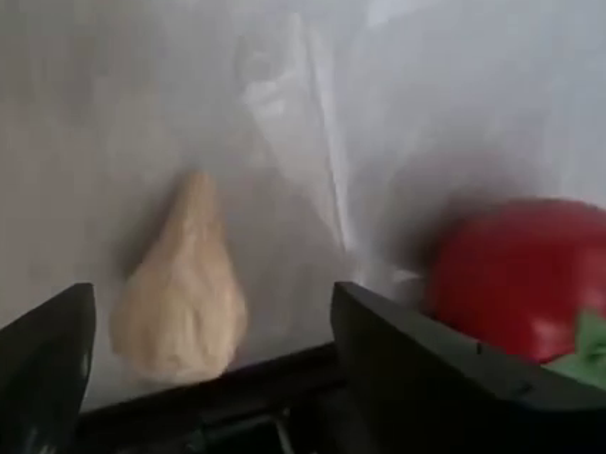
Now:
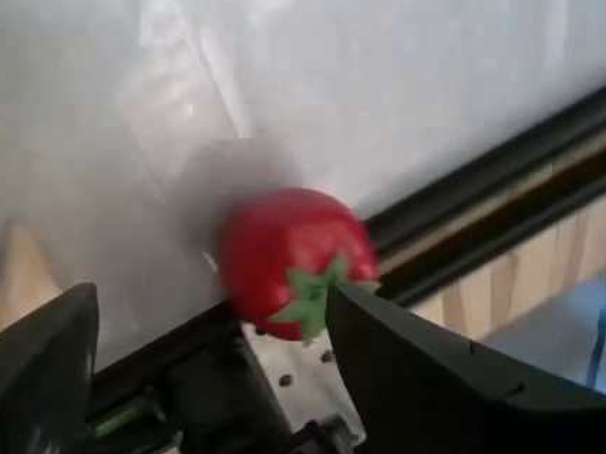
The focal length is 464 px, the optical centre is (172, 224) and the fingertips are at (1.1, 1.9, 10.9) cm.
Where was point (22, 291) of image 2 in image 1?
[191, 257]
